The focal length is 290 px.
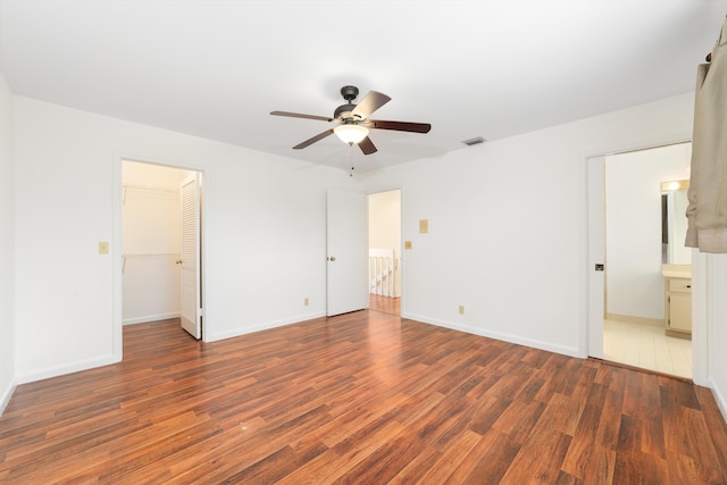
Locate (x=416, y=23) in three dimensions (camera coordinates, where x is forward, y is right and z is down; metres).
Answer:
(1.68, 0.30, -1.26)

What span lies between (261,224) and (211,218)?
25.7 inches

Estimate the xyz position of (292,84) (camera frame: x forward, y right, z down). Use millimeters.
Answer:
(2301, -557, -1239)

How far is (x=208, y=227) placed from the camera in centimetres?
357

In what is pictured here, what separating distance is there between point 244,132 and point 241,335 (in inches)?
98.5

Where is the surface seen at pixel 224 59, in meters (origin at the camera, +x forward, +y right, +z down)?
(2.00, -0.95, -1.25)

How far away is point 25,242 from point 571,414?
4.60 metres

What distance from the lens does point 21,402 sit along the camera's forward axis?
2213mm

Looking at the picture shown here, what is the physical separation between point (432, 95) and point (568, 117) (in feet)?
5.06

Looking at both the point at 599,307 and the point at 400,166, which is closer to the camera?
the point at 599,307

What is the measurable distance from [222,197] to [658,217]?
5.86m

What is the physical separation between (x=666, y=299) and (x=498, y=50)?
156 inches

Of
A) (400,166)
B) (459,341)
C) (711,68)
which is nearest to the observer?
(711,68)

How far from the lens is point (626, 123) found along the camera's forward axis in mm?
2766

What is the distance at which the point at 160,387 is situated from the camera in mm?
2443

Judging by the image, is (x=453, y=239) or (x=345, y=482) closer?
(x=345, y=482)

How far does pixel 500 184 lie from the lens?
359 centimetres

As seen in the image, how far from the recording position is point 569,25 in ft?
5.58

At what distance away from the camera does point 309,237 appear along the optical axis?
462 cm

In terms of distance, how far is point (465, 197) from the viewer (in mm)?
3920

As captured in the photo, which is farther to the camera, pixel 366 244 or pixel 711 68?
pixel 366 244

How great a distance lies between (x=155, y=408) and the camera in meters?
2.15

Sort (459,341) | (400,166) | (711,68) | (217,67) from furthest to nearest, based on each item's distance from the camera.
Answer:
(400,166) → (459,341) → (217,67) → (711,68)
